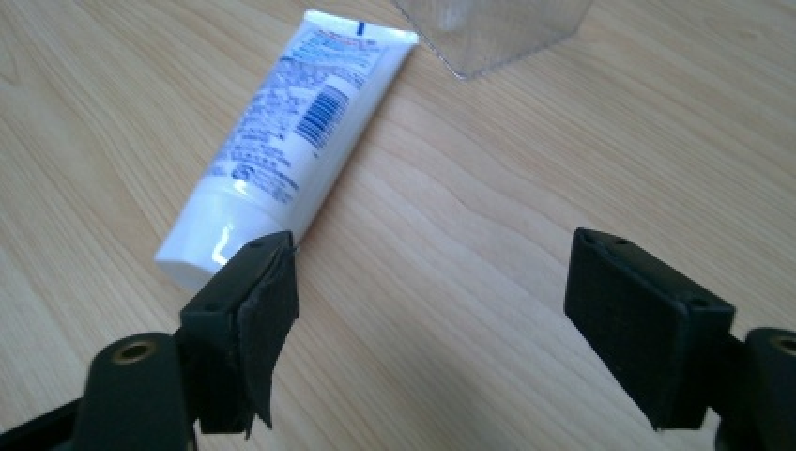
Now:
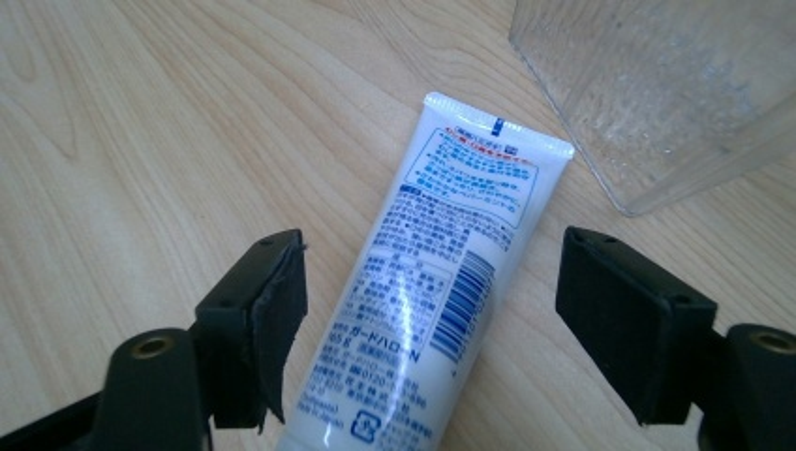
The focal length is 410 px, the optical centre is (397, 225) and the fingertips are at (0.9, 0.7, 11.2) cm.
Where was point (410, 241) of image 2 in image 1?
[283, 82]
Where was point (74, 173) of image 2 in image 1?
[16, 92]
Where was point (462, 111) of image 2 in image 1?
[333, 20]
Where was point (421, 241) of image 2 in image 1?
[291, 82]
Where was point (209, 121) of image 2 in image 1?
[132, 47]
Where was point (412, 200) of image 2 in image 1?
[286, 63]
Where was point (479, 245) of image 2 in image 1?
[336, 82]
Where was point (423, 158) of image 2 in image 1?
[298, 43]
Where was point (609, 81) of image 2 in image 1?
out of view
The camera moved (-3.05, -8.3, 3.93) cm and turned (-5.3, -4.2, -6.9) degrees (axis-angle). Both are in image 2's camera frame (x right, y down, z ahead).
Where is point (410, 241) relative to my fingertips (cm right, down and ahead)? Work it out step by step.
Same point in image 1: (283, 82)
Lens distortion: small
Without the rotation = (283, 82) rotated by (5.3, 4.2, 6.9) degrees = (332, 29)
Disparity in y = 29 − 241 = -212 px
Pixels from centre = 29 − 225 = -196 px
Depth = (focal length × move down − pixels from centre × move ahead) / disparity = (410 × (-8.3) − (-196) × 3.93) / (-212) = (-3403 − (-770.28)) / (-212) = -2632.72 / (-212) = 12.4 cm
Right of the camera = (x − centre x) × depth / focal length = (410 − 397) × 12.4 / 410 = 0.4 cm
Down from the camera = (y − centre y) × depth / focal length = (241 − 225) × 12.4 / 410 = 0.5 cm
From the fingertips = (right, down, depth) − fingertips = (0.4, 0.5, 12.4) − (0.9, 0.7, 11.2) = (-0.5, -0.2, 1.2) cm
Is that point where the fingertips would close? maybe
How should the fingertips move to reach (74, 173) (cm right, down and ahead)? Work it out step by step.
Same point in image 1: (16, 92)
Lens distortion: small
Without the rotation = (16, 92) rotated by (5.3, 4.2, 6.9) degrees = (75, 16)
Disparity in y = 16 − 173 = -157 px
Pixels from centre = 16 − 225 = -209 px
Depth = (focal length × move down − pixels from centre × move ahead) / disparity = (410 × (-8.3) − (-209) × 3.93) / (-157) = (-3403 − (-821.37)) / (-157) = -2581.63 / (-157) = 16.4 cm
Right of the camera ≈ -13.1 cm
Down from the camera ≈ -2.1 cm
From the fingertips = (right, down, depth) − fingertips = (-13.1, -2.1, 16.4) − (0.9, 0.7, 11.2) = (-14.0, -2.8, 5.2) cm
Is that point where the fingertips would close? no
